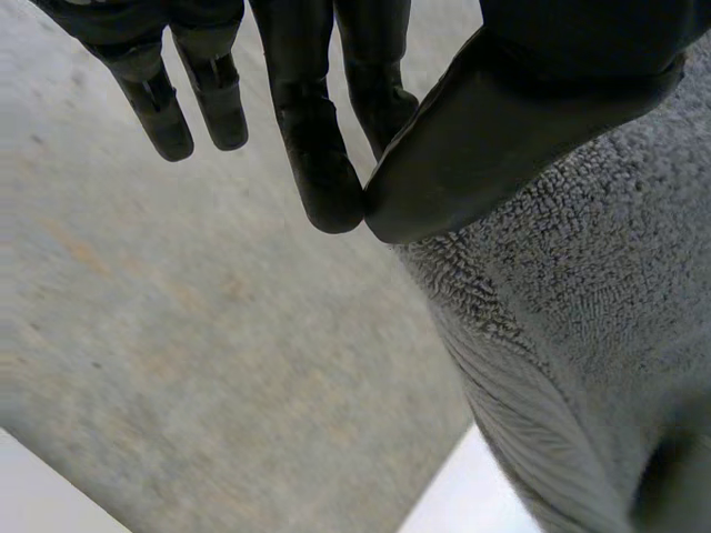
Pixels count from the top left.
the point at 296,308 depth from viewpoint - 63.9 cm.
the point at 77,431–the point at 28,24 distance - 57.8 cm.
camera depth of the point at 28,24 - 62.5 cm.
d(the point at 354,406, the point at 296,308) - 16.8 cm.
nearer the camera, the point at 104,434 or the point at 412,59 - The point at 104,434.
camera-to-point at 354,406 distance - 63.6 cm.
